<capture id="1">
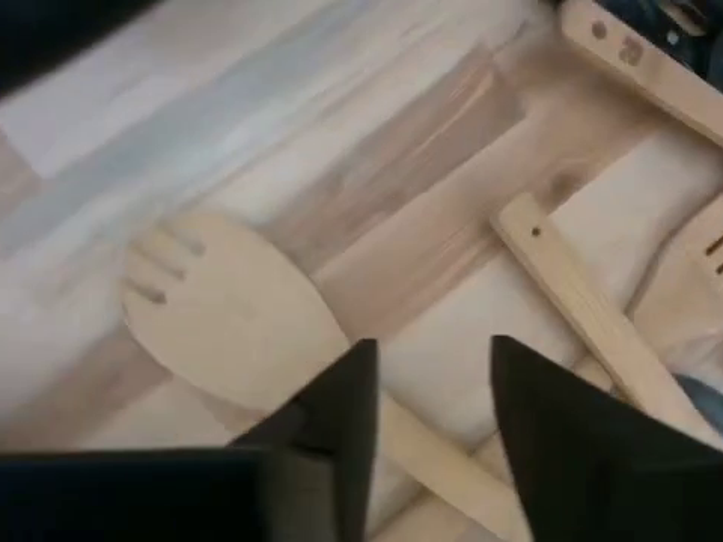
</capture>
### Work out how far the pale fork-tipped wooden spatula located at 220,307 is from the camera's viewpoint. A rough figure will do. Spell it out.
one hundred ninety-seven millimetres

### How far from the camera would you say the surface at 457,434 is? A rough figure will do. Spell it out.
two hundred twenty millimetres

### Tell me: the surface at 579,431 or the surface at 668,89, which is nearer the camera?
the surface at 579,431

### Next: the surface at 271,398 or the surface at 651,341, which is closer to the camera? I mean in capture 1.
the surface at 271,398

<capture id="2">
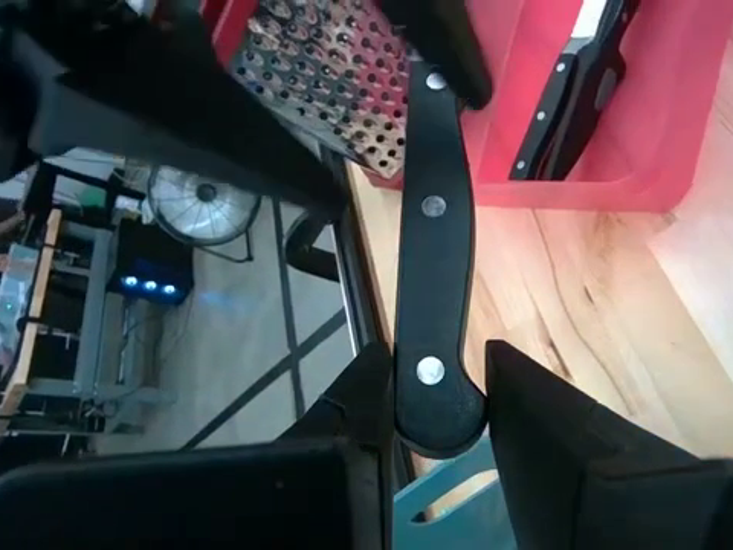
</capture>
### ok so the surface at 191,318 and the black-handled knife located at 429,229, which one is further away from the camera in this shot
the surface at 191,318

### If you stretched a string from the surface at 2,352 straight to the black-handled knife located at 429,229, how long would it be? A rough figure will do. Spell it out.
three thousand six hundred five millimetres

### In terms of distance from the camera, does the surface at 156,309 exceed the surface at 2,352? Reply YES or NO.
YES

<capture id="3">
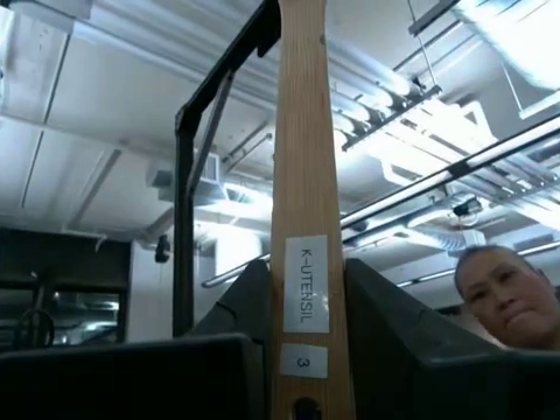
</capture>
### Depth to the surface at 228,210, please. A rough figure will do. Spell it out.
three thousand eight hundred forty-four millimetres

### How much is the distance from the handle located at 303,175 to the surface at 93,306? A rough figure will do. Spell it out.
five thousand one hundred twenty-seven millimetres

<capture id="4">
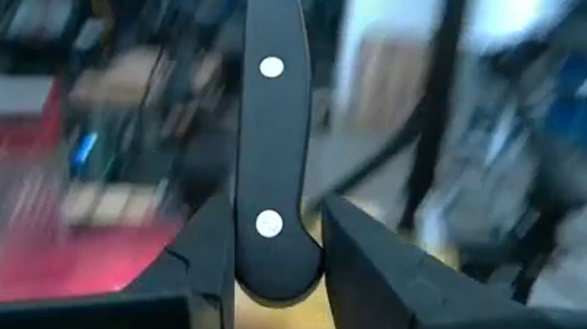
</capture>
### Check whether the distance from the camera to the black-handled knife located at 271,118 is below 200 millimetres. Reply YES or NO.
YES

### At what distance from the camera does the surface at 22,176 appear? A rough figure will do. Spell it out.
five hundred fifty-eight millimetres

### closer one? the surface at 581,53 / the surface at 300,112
the surface at 300,112

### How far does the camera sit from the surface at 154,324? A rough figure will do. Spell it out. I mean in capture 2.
three thousand eight hundred seventy-five millimetres

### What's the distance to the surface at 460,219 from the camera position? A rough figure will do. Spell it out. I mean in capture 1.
two hundred eighteen millimetres

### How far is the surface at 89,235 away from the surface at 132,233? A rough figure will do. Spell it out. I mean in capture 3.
five hundred forty millimetres

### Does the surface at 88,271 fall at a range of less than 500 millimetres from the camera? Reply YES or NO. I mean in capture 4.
NO

